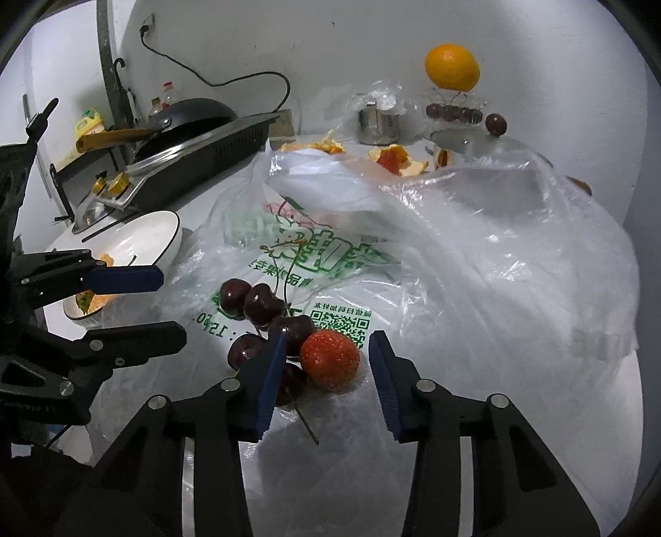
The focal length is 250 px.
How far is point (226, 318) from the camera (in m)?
0.18
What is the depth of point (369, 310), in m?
0.17
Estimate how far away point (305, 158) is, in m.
0.15
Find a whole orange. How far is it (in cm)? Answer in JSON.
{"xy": [452, 68], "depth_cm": 26.2}
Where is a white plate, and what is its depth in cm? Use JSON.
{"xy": [165, 231], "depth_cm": 27.0}
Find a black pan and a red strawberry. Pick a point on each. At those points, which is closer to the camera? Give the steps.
Black pan: pixel (185, 119), depth ≈ 42.6 cm
Red strawberry: pixel (329, 358), depth ≈ 11.6 cm
Compare the depths: 11.6 < 42.6
Answer: red strawberry
